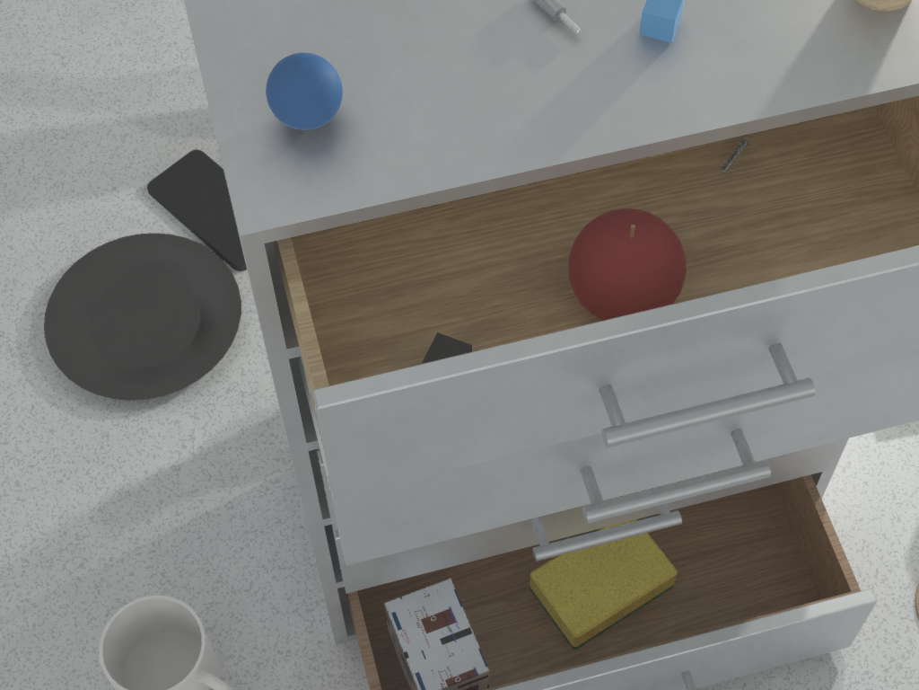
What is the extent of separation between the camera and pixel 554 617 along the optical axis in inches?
53.93

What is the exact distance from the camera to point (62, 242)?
161.8 centimetres

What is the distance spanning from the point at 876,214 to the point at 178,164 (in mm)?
886

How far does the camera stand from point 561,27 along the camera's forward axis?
2.988 feet

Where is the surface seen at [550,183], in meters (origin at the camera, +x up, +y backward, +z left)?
(0.105, -1.005, -0.059)

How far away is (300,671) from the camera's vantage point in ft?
4.52

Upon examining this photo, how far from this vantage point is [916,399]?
102.5 cm

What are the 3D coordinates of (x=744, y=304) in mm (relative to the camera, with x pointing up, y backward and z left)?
(22, -827, -153)

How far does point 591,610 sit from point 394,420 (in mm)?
576

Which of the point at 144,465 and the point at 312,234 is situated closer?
the point at 312,234

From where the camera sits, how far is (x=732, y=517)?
143.3 centimetres

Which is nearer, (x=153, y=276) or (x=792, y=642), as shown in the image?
(x=792, y=642)

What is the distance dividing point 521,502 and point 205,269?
0.69m

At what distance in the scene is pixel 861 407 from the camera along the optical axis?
3.319 ft

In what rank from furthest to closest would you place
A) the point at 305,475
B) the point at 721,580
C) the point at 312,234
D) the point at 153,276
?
the point at 153,276, the point at 721,580, the point at 305,475, the point at 312,234

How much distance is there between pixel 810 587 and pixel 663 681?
184 millimetres

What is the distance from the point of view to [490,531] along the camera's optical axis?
123.6cm
